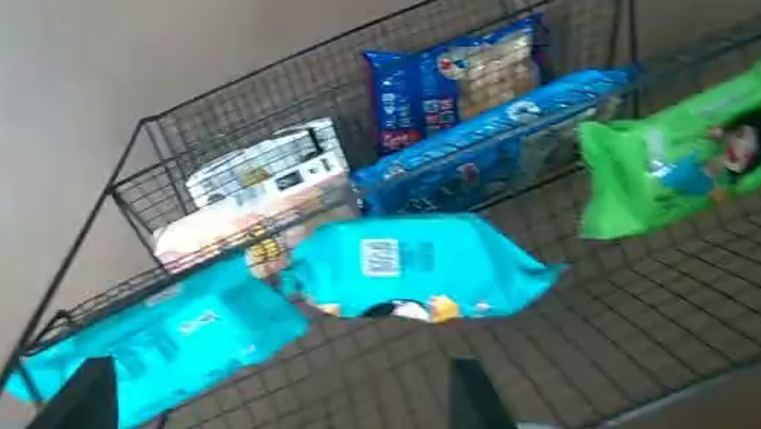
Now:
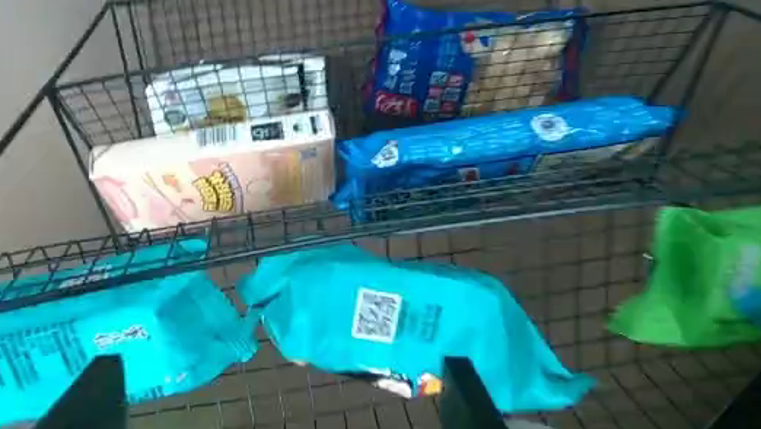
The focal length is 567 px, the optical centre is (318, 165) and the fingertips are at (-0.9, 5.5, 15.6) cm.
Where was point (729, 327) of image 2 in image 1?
[667, 202]
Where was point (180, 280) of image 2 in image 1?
[233, 277]
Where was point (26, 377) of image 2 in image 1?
[136, 371]
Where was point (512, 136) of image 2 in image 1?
[493, 128]
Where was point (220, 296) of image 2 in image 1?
[269, 290]
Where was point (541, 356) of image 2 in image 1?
[517, 259]
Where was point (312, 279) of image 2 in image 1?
[323, 240]
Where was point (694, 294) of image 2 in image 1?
[631, 184]
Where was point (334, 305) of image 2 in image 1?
[344, 255]
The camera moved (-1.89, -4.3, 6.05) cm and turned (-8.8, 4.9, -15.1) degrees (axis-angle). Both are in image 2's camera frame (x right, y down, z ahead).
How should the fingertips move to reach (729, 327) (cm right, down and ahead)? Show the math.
In image 1: (667, 202)
Lens distortion: small
Without the rotation = (667, 202) rotated by (8.8, -4.9, 15.1) degrees = (592, 195)
Shift in x = 592 - 729 = -137 px
Pixels from centre = 592 - 318 = 274 px
Depth = (focal length * move right - pixels from centre * move ahead) / shift = (567 * (-1.89) - 274 * 6.05) / (-137) = (-1071.63 - 1657.7) / (-137) = -2729.33 / (-137) = 19.9 cm
Right of the camera ≈ 14.6 cm
Down from the camera ≈ 5.7 cm
From the fingertips = (right, down, depth) - fingertips = (14.6, 5.7, 19.9) - (-0.9, 5.5, 15.6) = (15.5, 0.2, 4.3) cm
If I closed now, would that point be between the fingertips? no
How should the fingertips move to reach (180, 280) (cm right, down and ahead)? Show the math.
In image 1: (233, 277)
Lens distortion: small
Without the rotation = (233, 277) rotated by (8.8, -4.9, 15.1) degrees = (170, 158)
Shift in y = 158 - 280 = -122 px
Pixels from centre = 158 - 165 = -7 px
Depth = (focal length * move down - pixels from centre * move ahead) / shift = (567 * (-4.3) - (-7) * 6.05) / (-122) = (-2438.1 - (-42.35)) / (-122) = -2395.75 / (-122) = 19.6 cm
Right of the camera = (x - centre x) * depth / focal length = (180 - 318) * 19.6 / 567 = -4.8 cm
Down from the camera = (y - centre y) * depth / focal length = (280 - 165) * 19.6 / 567 = 4.0 cm
From the fingertips = (right, down, depth) - fingertips = (-4.8, 4.0, 19.6) - (-0.9, 5.5, 15.6) = (-3.9, -1.5, 4.0) cm
If I closed now, would that point be between the fingertips? no
